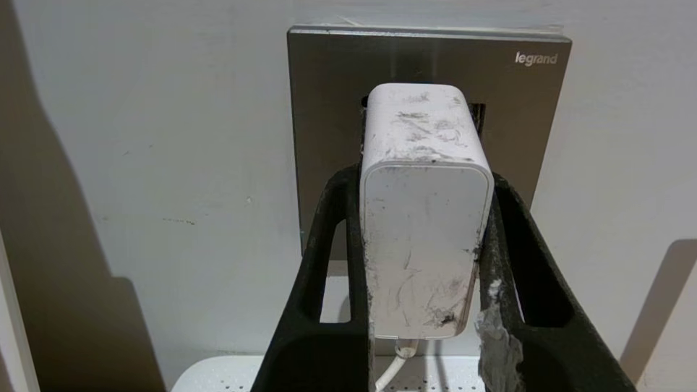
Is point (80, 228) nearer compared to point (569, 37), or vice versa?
point (569, 37)

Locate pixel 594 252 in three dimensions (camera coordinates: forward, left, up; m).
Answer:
(0.200, -0.108, -0.025)

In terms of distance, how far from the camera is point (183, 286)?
0.713ft

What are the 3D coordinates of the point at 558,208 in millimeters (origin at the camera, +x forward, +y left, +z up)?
(190, -87, -5)

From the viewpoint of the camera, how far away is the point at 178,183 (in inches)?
7.51

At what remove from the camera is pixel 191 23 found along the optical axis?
0.16m

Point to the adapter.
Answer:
[423,211]

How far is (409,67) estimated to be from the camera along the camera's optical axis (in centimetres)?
15.5

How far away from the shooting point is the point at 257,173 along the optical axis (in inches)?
7.35

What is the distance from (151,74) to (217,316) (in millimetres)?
114

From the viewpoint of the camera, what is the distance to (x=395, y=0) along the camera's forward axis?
0.15 meters

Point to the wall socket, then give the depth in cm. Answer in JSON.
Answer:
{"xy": [536, 103], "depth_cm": 15.8}

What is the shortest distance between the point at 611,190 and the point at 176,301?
0.20m

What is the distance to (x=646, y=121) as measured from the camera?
0.17m

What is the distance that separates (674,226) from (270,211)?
0.560 ft

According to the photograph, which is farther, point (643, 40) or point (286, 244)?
point (286, 244)

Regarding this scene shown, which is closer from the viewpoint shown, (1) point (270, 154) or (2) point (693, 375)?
(1) point (270, 154)

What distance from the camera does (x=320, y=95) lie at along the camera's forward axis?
0.16m

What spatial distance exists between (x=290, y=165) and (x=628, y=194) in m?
0.14
